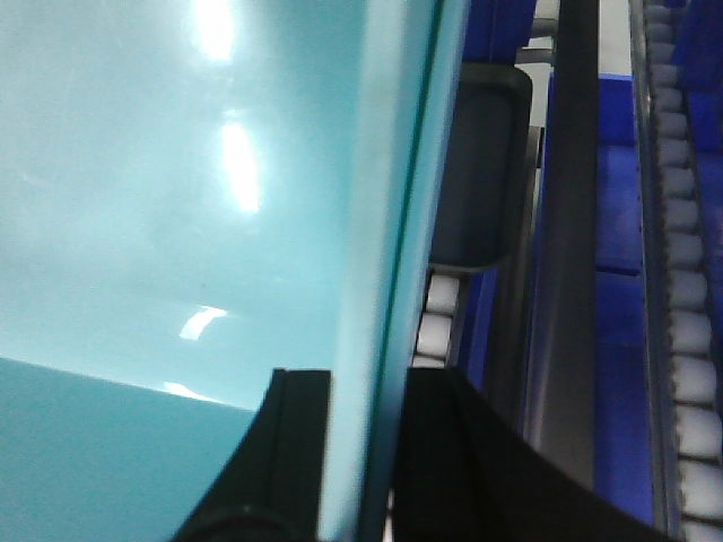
> what depth is the aqua wall at (148,226) at
[cm]
20.0 cm
> Pixel (132,285) or pixel (249,34), which one's closer?
pixel (249,34)
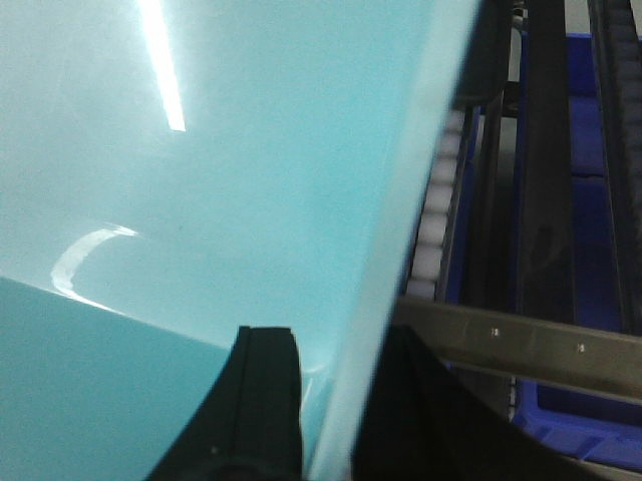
> what depth is the steel rail at (522,345) at
[cm]
36.5 cm
> The aqua wall at (200,199) or pixel (463,388), which one's closer?
pixel (463,388)
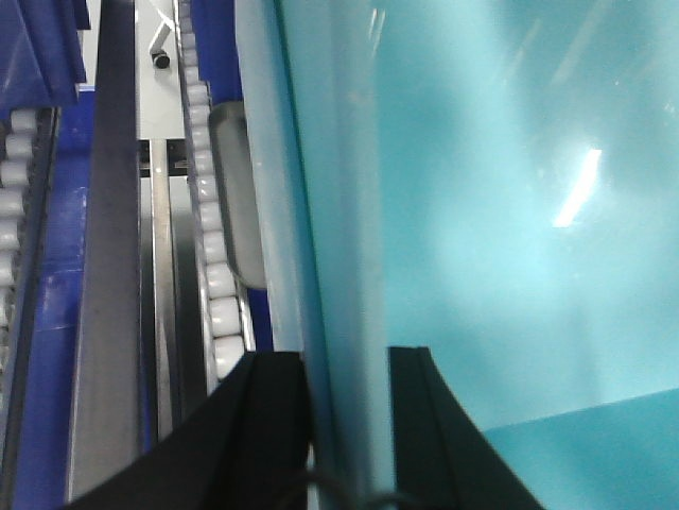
> what depth is pixel (503,288) at
[cm]
21.7 cm
